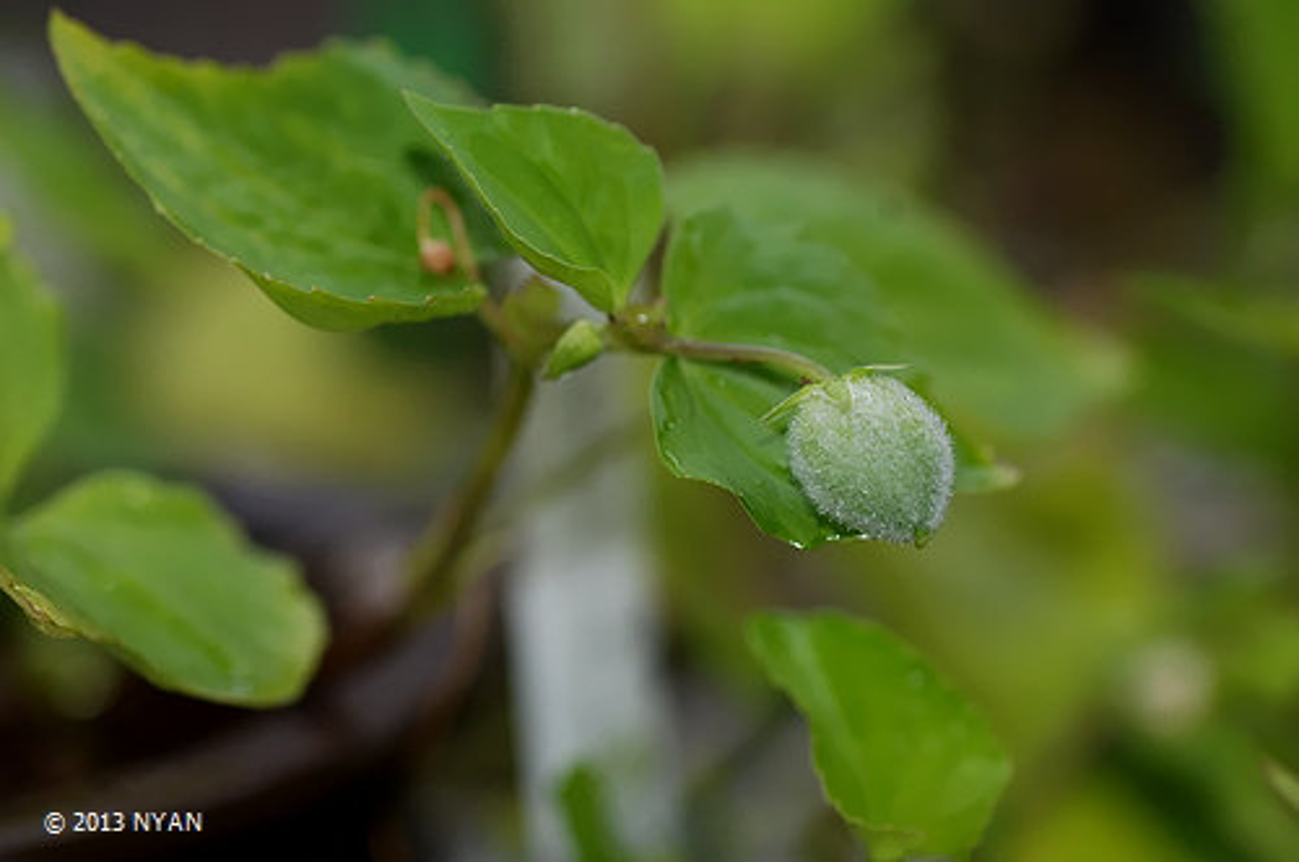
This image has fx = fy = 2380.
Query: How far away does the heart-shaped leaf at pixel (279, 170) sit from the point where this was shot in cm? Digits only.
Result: 11
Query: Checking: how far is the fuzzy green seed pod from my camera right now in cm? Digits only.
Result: 10
